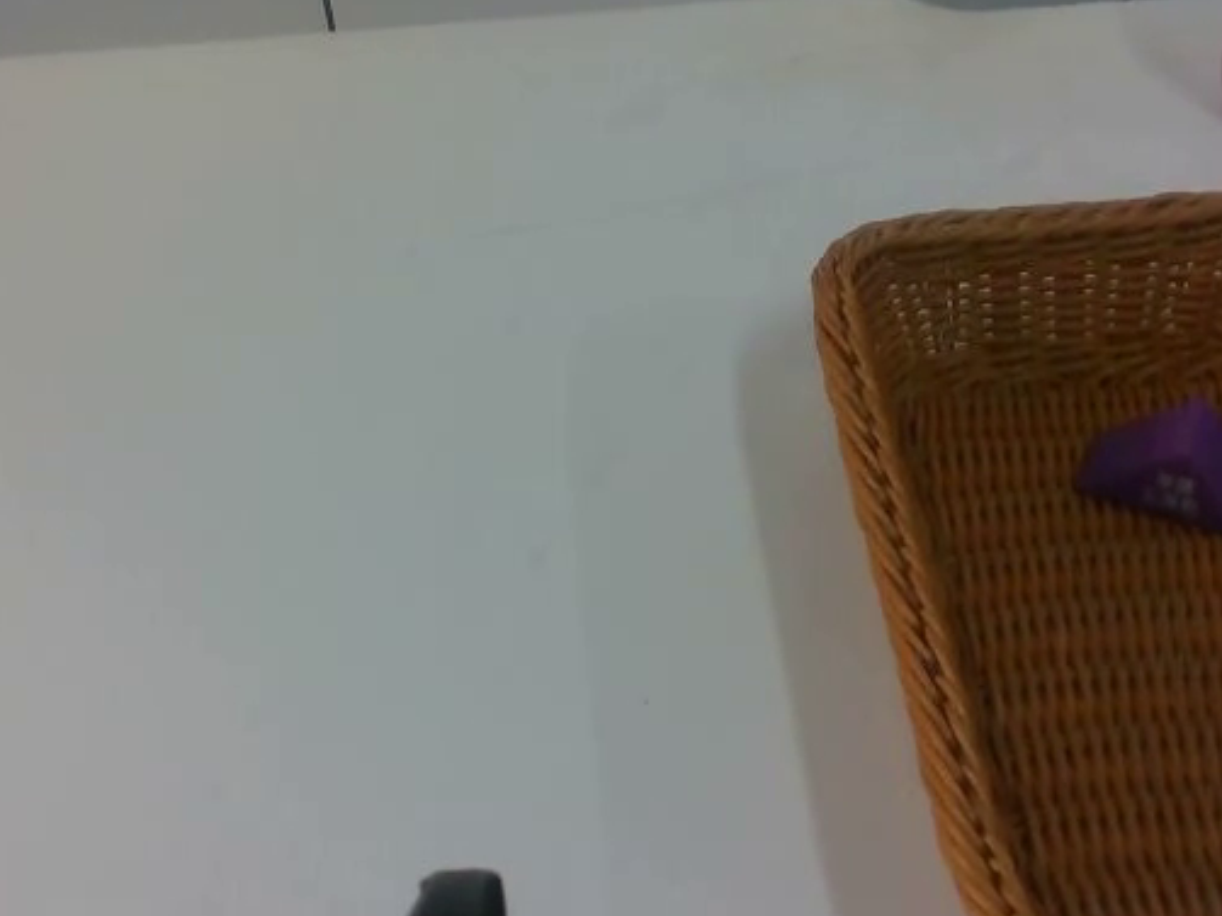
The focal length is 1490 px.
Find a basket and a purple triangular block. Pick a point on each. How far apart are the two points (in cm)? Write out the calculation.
Basket: at (1106, 662), depth ≈ 47.8 cm
Purple triangular block: at (1177, 467), depth ≈ 49.7 cm
Difference in the image plane ≈ 7.0 cm
Depth difference = 49.7 − 47.8 = 1.9 cm
Total distance = √(difference in the image plane² + depth difference²) = √(7.0² + 1.9²) = 7.3 cm
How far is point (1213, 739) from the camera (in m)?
0.46
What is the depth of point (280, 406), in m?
0.59
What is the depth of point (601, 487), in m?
0.55
